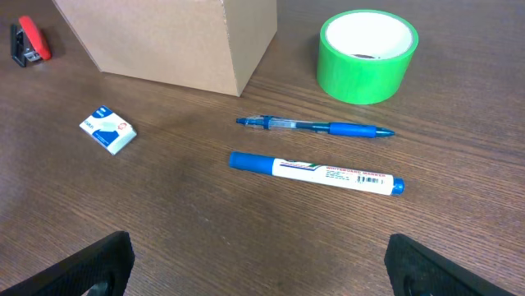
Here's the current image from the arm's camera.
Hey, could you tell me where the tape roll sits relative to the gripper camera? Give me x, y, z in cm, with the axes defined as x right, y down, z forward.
12.0, -12.0, 29.1
